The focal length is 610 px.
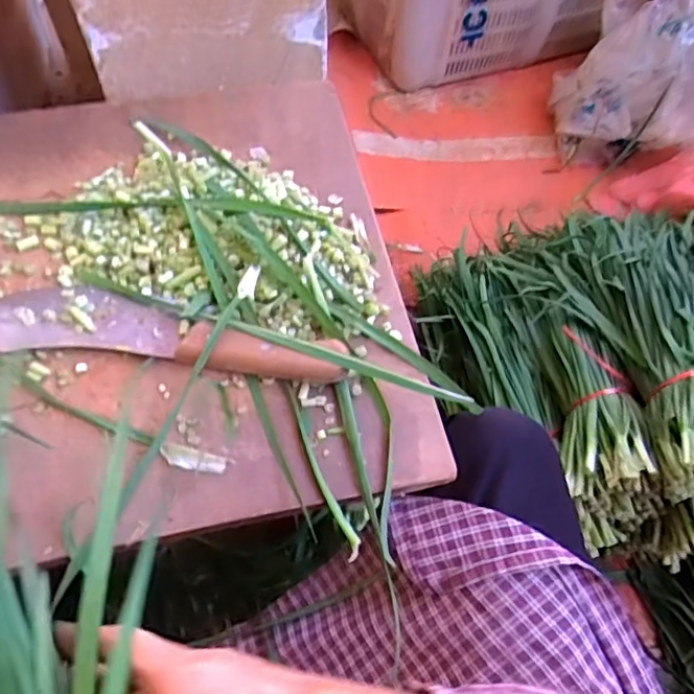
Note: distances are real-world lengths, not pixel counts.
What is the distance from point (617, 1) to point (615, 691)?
1.12 meters

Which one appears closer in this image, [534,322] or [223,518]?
[223,518]

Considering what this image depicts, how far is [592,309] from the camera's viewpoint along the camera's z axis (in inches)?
28.13

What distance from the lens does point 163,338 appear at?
0.45 meters

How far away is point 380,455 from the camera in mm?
412

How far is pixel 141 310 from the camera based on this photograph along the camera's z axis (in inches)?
18.17

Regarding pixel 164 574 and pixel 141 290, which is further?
pixel 164 574

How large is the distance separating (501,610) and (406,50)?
3.481 feet

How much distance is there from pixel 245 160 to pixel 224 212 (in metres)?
0.09

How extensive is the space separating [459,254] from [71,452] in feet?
1.91

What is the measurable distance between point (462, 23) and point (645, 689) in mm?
1104

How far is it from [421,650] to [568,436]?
0.33 meters

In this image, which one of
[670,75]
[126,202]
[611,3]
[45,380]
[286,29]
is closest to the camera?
[45,380]

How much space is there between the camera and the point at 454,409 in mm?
447

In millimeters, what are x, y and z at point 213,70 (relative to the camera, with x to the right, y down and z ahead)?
(-152, -315, 713)

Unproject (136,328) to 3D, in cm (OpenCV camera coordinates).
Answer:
(-15.4, -1.3, 45.2)

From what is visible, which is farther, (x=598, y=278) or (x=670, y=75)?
(x=670, y=75)

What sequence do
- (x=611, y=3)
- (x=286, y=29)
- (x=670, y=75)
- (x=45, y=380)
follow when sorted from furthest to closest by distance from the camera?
(x=611, y=3) → (x=670, y=75) → (x=286, y=29) → (x=45, y=380)

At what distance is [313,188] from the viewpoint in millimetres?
547

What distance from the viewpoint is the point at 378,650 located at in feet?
1.39

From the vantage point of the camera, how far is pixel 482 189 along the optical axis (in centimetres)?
103.8

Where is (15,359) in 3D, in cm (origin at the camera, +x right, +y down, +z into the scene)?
(-23.9, 0.9, 44.6)

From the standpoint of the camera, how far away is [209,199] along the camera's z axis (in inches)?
19.86
